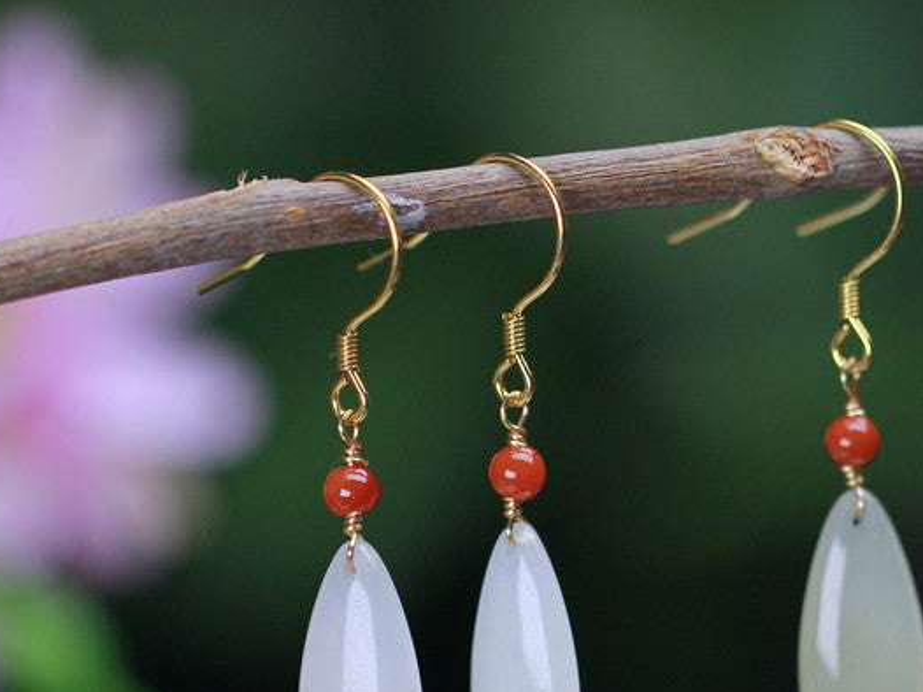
Give me the longest visible dimension of the gold wire wrap at <516, 327>.
~1.0 in.
What's the length of the vector from the white jade teardrop pendant at <525, 675> to the gold wire wrap at <516, 327>?
~0.9 in.
What's the distance to the white jade teardrop pendant at <525, 675> from the camera position?
~6.6 in.
Find the distance between the gold wire wrap at <516, 327> and the camera.
~6.7 in.
